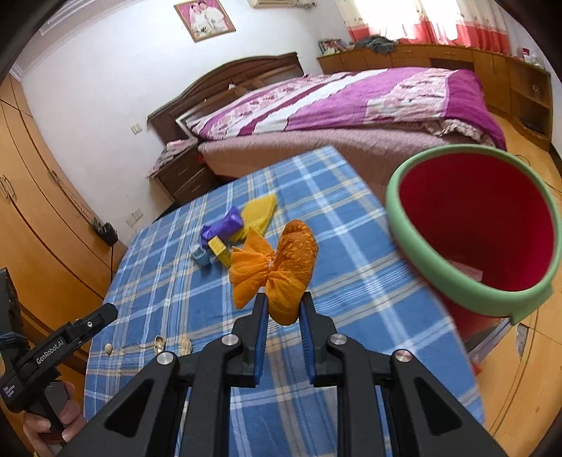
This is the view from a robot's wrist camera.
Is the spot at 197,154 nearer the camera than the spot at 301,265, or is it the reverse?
the spot at 301,265
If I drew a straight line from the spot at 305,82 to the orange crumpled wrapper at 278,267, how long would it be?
2400 mm
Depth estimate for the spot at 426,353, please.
124 mm
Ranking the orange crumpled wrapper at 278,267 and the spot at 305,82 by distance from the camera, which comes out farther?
the spot at 305,82
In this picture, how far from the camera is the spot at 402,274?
178 mm
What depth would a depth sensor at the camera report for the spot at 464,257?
310 mm
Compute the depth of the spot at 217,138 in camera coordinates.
1463 mm
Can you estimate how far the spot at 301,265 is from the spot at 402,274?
119 mm
